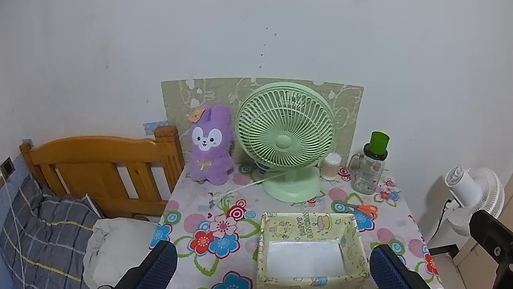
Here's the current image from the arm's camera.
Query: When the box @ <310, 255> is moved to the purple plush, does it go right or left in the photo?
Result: left
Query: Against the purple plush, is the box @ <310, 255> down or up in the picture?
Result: down
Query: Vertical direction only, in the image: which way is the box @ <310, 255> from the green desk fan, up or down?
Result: down
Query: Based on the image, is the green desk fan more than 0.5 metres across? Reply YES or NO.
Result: NO
